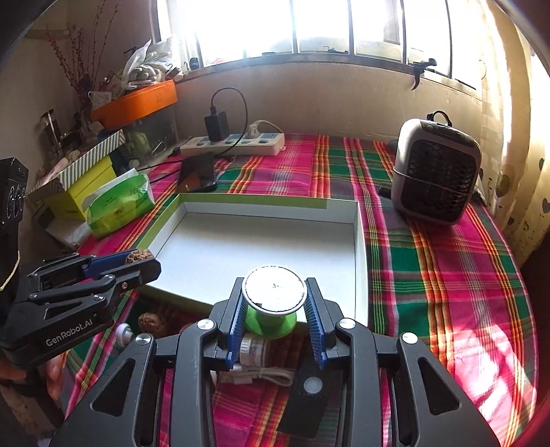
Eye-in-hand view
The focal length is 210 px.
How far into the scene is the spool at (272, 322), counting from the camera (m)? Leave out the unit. 0.114
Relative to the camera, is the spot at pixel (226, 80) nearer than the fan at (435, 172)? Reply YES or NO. NO
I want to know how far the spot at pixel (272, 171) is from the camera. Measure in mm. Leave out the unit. 355
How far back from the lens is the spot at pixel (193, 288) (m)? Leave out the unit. 0.204
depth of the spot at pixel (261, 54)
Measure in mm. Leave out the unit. 412
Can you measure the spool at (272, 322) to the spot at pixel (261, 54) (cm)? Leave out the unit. 59.5
